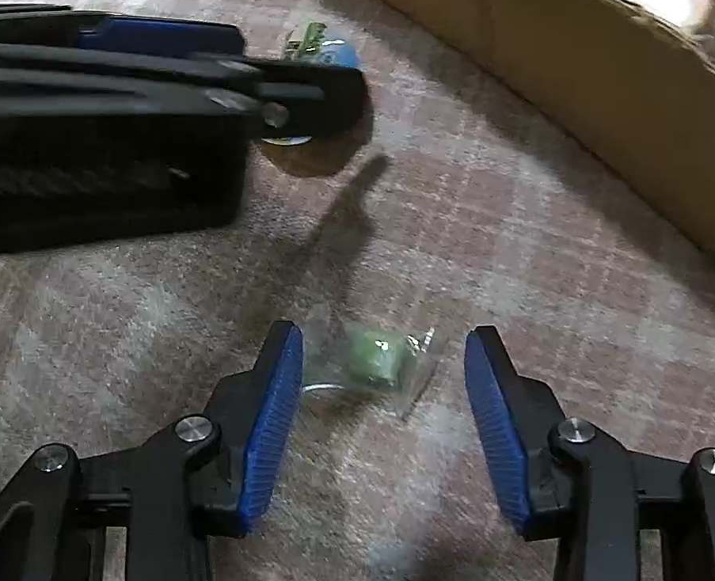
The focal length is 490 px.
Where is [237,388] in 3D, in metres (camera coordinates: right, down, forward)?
(-0.023, 0.019, 0.092)

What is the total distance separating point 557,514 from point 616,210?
98 mm

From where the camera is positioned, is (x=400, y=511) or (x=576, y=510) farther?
(x=400, y=511)

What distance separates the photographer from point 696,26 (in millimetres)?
92

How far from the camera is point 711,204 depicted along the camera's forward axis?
100mm

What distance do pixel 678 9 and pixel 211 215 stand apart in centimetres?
12.7

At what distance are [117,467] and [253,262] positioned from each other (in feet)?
0.278

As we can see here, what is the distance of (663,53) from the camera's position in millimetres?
73

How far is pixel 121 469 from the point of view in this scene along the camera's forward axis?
0.234ft

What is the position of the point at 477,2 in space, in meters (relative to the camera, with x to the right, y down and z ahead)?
(0.032, -0.076, 0.111)

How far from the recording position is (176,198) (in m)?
0.063

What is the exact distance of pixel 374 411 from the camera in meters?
0.129

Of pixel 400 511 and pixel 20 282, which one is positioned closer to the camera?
pixel 400 511

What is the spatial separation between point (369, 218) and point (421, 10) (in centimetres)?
7.2

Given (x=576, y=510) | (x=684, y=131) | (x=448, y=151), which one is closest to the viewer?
(x=576, y=510)

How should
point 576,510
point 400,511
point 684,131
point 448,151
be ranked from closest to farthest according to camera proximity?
point 576,510, point 684,131, point 400,511, point 448,151

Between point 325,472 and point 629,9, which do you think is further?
point 325,472

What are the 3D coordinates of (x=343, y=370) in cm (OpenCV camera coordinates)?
(-0.4, 2.2, 13.4)

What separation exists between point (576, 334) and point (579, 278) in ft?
0.052

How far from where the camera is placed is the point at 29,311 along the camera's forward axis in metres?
0.157

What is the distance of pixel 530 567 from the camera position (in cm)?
11.1

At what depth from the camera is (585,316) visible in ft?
0.408
